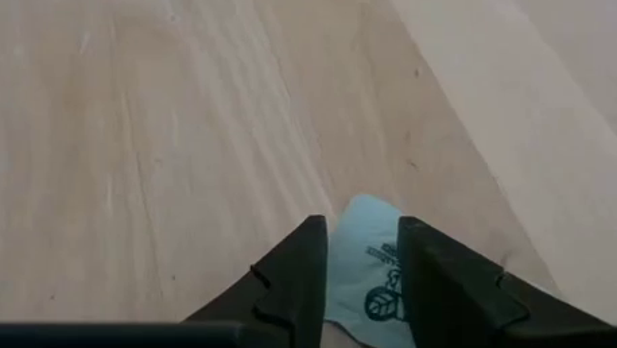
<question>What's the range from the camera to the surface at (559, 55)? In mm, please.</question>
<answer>Maybe 149 mm.</answer>
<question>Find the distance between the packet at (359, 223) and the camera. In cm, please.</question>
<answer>I'd estimate 11.4 cm.</answer>
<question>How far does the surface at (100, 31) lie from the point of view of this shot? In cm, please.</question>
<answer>Estimated at 14.0 cm.</answer>
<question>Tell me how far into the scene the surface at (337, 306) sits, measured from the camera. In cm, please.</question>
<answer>Its depth is about 10.3 cm.</answer>
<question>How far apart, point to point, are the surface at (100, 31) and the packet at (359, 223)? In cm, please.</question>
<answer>Close to 10.1 cm.</answer>
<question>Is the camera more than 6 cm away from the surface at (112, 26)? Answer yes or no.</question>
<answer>Yes</answer>
